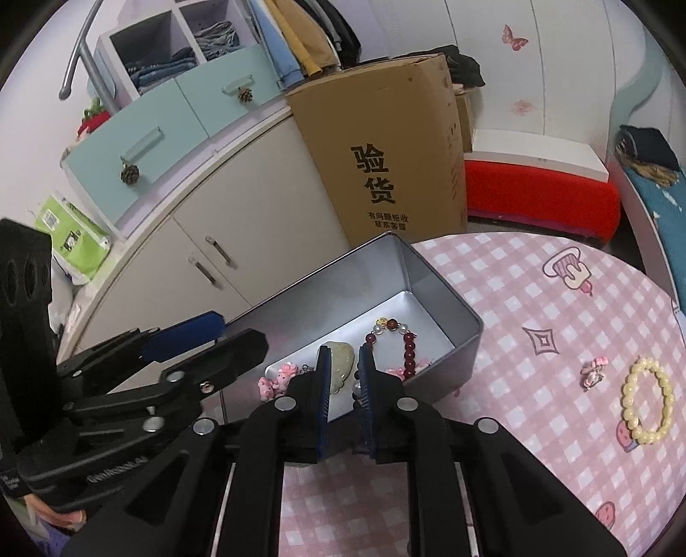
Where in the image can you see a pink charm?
(287, 372)

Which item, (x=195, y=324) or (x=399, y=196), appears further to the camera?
(x=399, y=196)

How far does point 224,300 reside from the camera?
68.8cm

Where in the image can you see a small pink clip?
(594, 373)

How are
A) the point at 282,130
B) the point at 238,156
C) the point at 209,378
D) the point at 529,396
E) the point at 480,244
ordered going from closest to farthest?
the point at 209,378
the point at 529,396
the point at 480,244
the point at 238,156
the point at 282,130

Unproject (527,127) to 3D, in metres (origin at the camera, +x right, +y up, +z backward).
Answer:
(0.892, 0.778, -0.886)

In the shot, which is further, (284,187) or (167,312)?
(284,187)

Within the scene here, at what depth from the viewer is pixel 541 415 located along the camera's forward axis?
122 mm

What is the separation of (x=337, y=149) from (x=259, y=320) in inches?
29.15

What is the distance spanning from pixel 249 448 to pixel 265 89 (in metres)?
1.004

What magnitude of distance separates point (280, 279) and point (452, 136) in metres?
0.715

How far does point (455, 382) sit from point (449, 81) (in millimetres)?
903

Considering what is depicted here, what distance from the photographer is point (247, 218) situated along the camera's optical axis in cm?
69.9

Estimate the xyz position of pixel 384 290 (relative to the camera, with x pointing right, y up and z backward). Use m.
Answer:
(0.032, -0.003, -0.211)

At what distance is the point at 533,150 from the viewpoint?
798 mm

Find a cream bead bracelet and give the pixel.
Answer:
[648, 407]

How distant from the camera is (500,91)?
0.819 m

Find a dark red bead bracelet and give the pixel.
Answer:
(410, 349)

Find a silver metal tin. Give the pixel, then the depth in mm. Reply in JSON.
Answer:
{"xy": [433, 279], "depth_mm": 147}

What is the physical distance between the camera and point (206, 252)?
61.2 centimetres

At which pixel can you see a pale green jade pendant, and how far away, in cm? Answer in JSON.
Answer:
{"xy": [339, 364], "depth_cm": 18.9}

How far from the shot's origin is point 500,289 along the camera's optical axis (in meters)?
0.189

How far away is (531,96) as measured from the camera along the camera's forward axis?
74.5 centimetres
